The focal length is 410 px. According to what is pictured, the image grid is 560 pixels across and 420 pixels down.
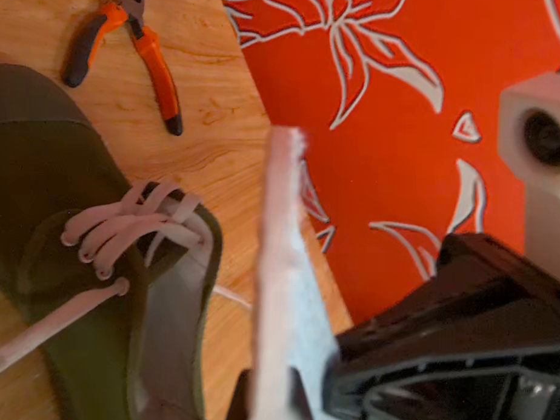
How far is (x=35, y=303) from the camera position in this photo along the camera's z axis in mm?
199

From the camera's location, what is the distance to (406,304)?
0.547 ft

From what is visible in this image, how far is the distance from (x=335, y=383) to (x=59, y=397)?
0.18 meters

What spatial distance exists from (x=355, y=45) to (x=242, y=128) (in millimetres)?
236

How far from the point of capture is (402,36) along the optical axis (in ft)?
1.96

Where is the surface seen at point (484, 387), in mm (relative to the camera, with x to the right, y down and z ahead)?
(75, 59, 160)

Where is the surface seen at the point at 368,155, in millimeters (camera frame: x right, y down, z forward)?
(143, -86, 658)

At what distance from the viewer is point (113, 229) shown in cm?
20.0

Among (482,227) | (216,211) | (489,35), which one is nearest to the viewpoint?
(216,211)

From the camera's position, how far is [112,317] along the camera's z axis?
202mm

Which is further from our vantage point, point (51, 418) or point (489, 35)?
point (489, 35)

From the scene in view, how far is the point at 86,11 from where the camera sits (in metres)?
0.35

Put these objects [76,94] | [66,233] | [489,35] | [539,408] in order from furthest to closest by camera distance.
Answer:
[489,35] → [76,94] → [66,233] → [539,408]

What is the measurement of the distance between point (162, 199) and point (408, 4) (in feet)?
1.70

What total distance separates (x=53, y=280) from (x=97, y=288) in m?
0.02

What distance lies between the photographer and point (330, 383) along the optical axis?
0.14 meters

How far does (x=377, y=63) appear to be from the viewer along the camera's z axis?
61.9 cm

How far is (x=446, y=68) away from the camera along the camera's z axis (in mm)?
585

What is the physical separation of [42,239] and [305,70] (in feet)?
1.78

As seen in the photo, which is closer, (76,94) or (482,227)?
(76,94)

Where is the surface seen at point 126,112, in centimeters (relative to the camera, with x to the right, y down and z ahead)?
(-13.8, -8.4, 35.6)

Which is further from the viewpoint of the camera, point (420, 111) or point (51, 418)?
point (420, 111)

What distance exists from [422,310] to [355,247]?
21.49 inches
